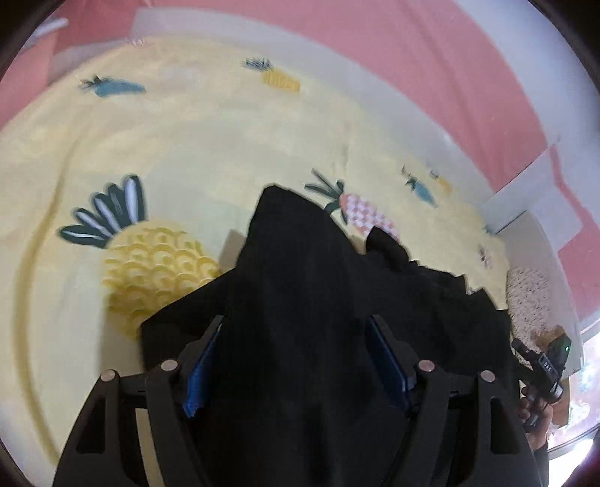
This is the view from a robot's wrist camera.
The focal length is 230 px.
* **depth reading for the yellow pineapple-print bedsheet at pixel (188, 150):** 25.0 cm
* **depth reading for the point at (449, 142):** 68.1 cm
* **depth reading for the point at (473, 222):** 81.2 cm
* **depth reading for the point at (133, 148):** 20.7 cm
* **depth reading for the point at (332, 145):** 44.0 cm
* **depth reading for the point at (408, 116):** 63.8 cm
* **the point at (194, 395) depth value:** 6.3 cm
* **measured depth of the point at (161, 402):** 4.8 cm
